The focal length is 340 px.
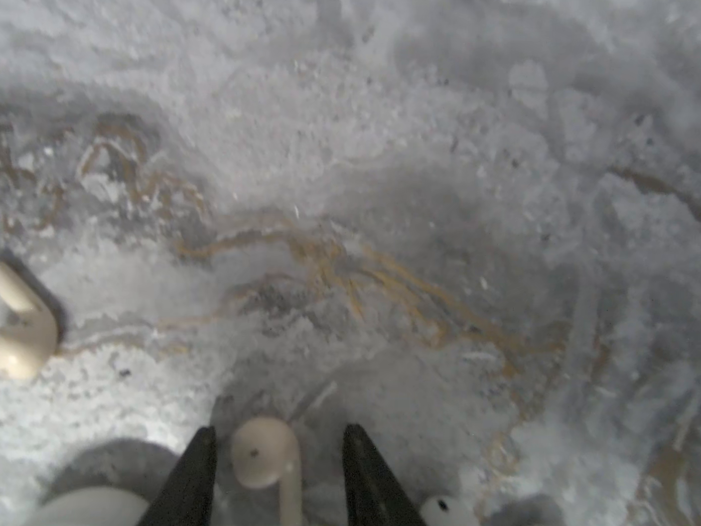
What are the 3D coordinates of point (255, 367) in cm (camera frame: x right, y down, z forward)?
(-2.8, 2.9, 9.5)

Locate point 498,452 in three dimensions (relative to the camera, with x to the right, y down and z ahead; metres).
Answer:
(0.041, 0.052, 0.111)

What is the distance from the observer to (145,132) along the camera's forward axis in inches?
3.45

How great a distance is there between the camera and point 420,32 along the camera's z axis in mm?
105

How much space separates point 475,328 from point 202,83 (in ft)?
0.345

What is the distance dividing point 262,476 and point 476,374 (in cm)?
6.8

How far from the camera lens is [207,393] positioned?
92 millimetres

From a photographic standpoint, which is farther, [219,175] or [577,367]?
[577,367]

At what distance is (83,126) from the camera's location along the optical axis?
8.4 cm

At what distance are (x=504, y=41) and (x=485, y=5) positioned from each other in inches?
0.46

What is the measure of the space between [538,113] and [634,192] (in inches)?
1.42

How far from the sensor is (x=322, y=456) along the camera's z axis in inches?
3.93

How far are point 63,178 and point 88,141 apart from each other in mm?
12

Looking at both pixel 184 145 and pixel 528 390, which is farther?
pixel 528 390

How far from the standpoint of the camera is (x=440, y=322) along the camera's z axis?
4.21 inches

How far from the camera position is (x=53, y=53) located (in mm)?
81

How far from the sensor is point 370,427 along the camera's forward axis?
103 millimetres

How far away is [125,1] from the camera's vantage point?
8.6 cm

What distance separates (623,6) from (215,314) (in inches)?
5.86

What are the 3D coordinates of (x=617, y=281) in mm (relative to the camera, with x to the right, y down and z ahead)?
(76, 5, 118)
